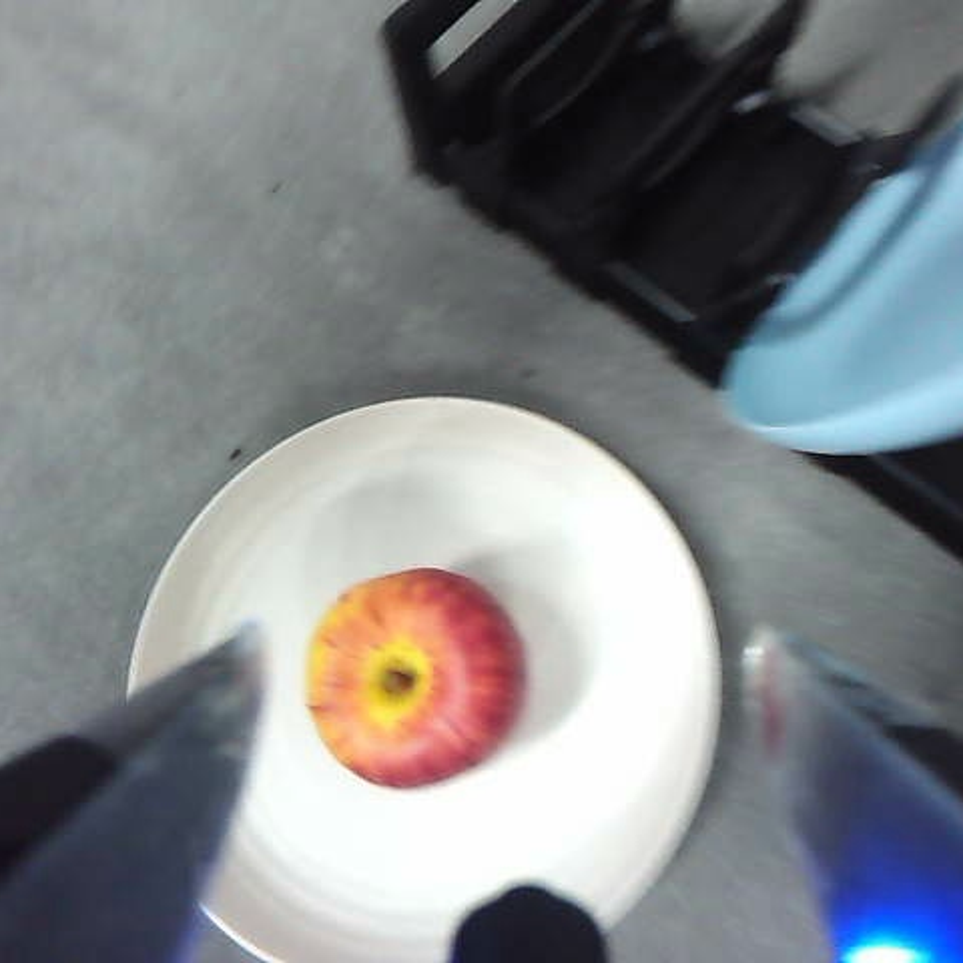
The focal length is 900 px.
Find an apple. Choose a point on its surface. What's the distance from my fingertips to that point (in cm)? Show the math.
Where the fingertips would meet: at (512, 653), depth ≈ 13.4 cm
Apple: at (414, 663), depth ≈ 26.6 cm
Forward = object depth - fingertip depth = 26.6 - 13.4 = 13.2 cm
Right of the fingertips ≈ -2.9 cm
Down from the fingertips ≈ 2.9 cm
Distance = sqrt(forward^2 + right^2 + down^2) = sqrt(13.2^2 + (-2.9)^2 + 2.9^2) = 13.8 cm
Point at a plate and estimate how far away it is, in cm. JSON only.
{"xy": [344, 871], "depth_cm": 30.6}
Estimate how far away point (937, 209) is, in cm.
25.8
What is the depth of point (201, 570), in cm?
33.4
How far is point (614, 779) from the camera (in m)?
0.307
